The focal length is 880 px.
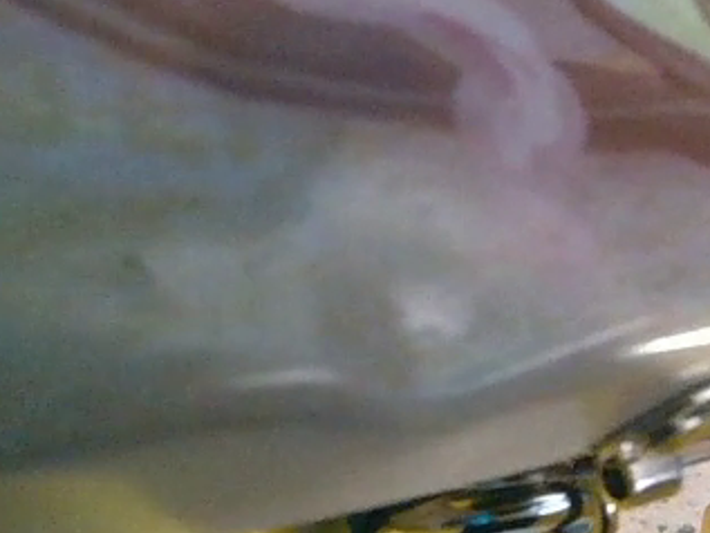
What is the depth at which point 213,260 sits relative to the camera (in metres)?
0.032

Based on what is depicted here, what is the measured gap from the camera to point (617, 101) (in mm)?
42

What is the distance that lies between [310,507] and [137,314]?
0.017 meters

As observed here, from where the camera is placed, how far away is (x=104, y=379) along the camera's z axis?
0.032 metres

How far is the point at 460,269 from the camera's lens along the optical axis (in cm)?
3.5

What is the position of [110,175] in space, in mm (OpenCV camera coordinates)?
(-8, -3, 32)

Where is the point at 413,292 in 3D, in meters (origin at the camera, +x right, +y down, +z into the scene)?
(0.002, 0.001, 0.034)

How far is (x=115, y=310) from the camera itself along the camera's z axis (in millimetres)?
32

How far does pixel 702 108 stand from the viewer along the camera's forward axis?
0.044 meters

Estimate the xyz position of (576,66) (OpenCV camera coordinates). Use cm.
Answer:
(1.1, -1.0, 4.2)

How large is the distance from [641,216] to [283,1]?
0.062 feet

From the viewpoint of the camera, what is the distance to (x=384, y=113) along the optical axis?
0.036m

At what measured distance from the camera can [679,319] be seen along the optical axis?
0.125 ft

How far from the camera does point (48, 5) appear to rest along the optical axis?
0.108ft

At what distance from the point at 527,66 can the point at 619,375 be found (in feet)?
0.050
